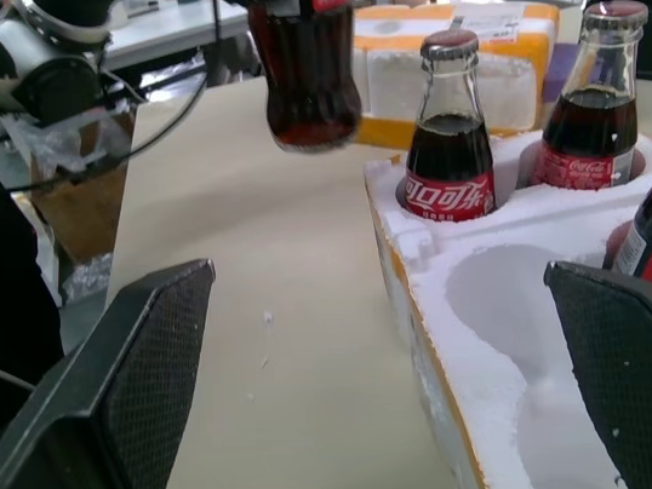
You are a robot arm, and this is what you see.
depth of the spot at pixel x=457, y=113 ... 255 millimeters
d(the spot at pixel x=491, y=85, the spot at pixel x=628, y=262) ... 274 millimeters
farther one between the spot at pixel x=554, y=13 and the spot at pixel x=143, y=393 ... The spot at pixel x=554, y=13
the spot at pixel x=491, y=85 depth (from camera) ... 449 millimeters
depth to the spot at pixel x=472, y=137 ... 260 millimeters
the spot at pixel x=628, y=262 camera distance ... 224 millimeters
the spot at pixel x=129, y=338 camera distance ... 63 millimeters
